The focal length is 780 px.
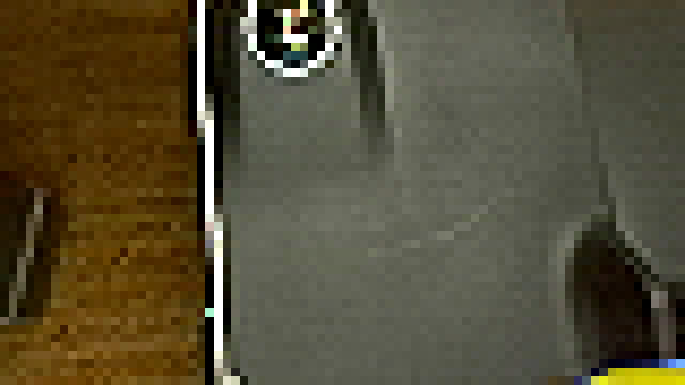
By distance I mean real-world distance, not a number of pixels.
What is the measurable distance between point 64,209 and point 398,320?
1.283 ft

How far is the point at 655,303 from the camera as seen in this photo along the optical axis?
1.357 ft

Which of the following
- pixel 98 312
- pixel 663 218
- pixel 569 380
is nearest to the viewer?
pixel 569 380

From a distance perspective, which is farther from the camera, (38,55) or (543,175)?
(38,55)

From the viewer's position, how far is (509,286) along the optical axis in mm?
422

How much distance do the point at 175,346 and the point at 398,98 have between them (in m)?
0.361

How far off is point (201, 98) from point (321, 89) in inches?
2.63

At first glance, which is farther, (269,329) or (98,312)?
(98,312)

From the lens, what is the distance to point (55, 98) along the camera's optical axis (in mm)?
730

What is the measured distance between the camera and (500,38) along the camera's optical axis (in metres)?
0.466

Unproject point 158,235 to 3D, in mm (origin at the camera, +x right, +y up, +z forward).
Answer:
(-162, -39, 718)

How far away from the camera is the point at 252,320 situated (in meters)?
0.416

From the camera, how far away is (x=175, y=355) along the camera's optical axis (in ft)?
2.302

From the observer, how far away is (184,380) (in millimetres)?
700

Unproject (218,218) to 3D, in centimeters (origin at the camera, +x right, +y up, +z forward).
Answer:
(-6.6, -1.4, 43.1)

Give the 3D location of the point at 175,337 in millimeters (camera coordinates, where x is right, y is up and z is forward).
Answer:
(-145, -129, 702)

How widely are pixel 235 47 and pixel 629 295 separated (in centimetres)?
26.4

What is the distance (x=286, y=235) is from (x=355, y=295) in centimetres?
5.0

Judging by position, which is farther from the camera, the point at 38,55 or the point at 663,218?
the point at 38,55

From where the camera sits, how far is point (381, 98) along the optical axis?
0.453 m

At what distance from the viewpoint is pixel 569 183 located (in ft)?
1.454

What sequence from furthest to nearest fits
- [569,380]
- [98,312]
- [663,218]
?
[98,312], [663,218], [569,380]

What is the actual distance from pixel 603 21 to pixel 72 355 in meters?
0.517
